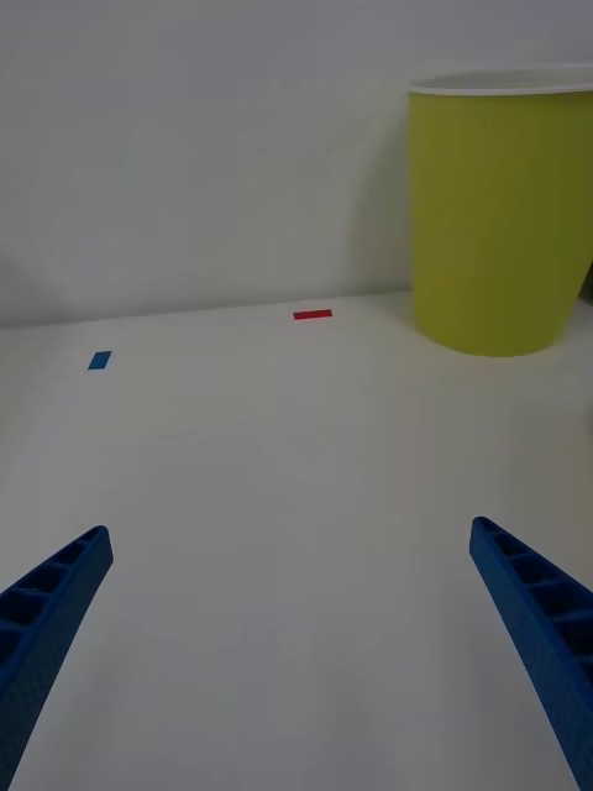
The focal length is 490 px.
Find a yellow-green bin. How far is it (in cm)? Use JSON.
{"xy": [503, 190], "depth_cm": 37.7}
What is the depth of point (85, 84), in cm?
48.1
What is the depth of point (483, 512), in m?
0.322
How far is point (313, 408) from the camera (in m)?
0.434
